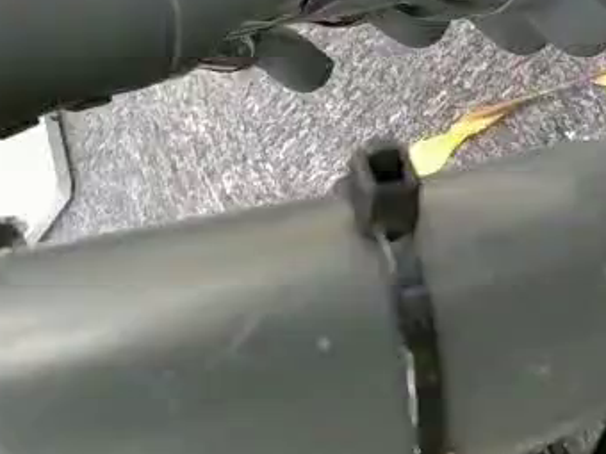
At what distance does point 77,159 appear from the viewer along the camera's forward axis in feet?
4.515

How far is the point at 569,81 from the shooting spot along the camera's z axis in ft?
2.158

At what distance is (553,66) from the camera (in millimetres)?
672

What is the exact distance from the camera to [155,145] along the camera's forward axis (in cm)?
118.7

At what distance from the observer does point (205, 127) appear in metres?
1.090

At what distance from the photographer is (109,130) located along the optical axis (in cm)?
130.1

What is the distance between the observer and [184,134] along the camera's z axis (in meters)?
1.126

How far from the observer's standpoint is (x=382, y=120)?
83.4 cm
